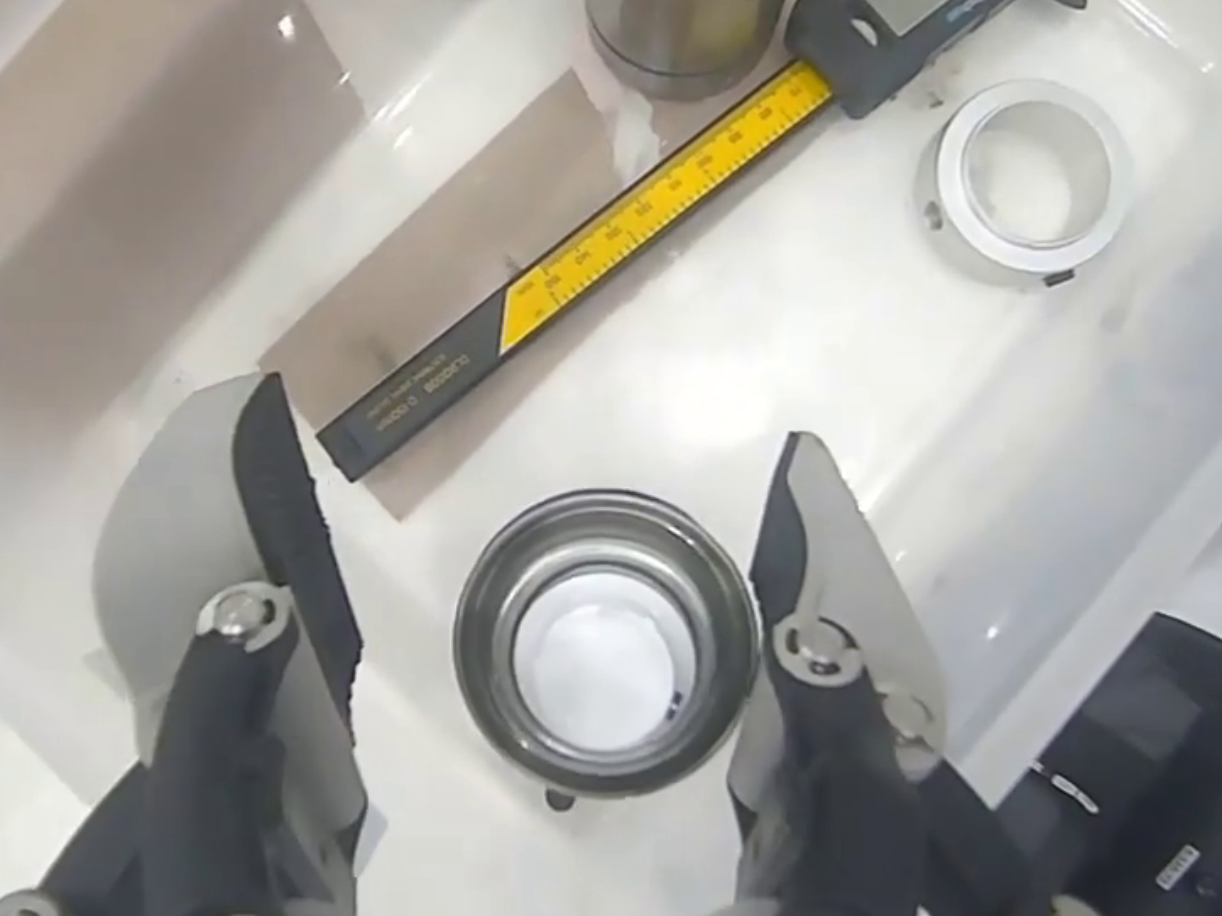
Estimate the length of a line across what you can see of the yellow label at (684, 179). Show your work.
True size ≈ 10.4 cm
Endpoints: (503, 323), (817, 75)
Size in the image = sqrt((817 - 503)^2 + (323 - 75)^2) = 400 px
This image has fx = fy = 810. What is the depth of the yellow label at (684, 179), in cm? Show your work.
Distance = focal length * true size / size in the image = 810 * 10.4 / 400 = 21.1 cm
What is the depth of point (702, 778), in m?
0.200
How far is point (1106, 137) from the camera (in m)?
0.197
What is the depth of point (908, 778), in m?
0.082
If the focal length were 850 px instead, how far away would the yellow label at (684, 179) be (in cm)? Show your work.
Distance = focal length * true size / size in the image = 850 * 10.4 / 400 = 22.1 cm
